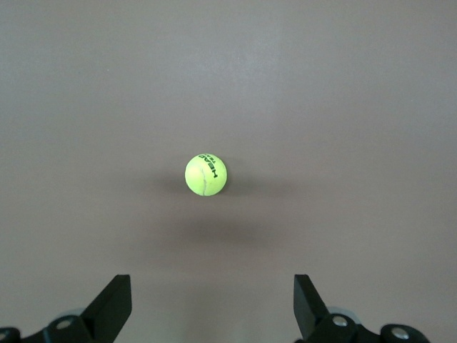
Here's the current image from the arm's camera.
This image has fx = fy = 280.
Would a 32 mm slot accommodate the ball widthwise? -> no
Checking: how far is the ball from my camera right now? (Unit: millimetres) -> about 416 mm
